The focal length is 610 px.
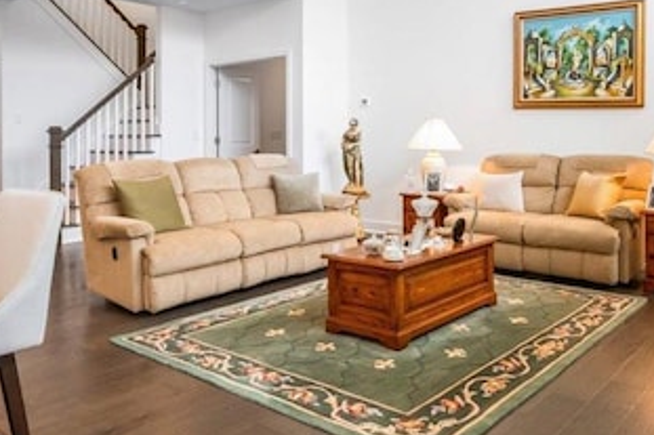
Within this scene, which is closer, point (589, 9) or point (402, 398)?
point (402, 398)

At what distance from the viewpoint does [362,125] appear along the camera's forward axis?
6.93 meters

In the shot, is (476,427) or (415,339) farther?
(415,339)

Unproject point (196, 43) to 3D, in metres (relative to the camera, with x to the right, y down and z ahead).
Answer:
(-1.62, -2.20, 7.55)

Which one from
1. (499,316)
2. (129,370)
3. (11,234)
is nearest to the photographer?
(11,234)

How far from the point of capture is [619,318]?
3.74 m

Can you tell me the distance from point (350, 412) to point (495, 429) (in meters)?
0.57

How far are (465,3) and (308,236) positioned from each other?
2956 millimetres

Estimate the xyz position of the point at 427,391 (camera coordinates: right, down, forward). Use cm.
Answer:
(44, 73, 275)

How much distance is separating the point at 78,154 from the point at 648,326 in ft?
18.8

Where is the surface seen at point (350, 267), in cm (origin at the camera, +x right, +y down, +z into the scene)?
(13, 26, 339)

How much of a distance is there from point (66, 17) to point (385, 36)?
13.1 ft

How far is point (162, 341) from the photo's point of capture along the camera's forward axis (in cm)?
350

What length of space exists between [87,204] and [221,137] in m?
3.70

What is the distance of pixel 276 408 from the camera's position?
2654 millimetres

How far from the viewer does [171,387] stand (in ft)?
9.54

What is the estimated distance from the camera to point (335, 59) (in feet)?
22.5

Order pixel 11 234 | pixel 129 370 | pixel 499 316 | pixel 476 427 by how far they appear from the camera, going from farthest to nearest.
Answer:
1. pixel 499 316
2. pixel 129 370
3. pixel 476 427
4. pixel 11 234

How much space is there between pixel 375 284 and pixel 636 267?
2422 millimetres

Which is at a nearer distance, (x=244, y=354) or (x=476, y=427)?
(x=476, y=427)

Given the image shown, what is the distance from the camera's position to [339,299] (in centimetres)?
349

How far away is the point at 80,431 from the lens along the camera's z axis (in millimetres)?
2525

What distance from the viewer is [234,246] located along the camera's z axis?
14.2 feet
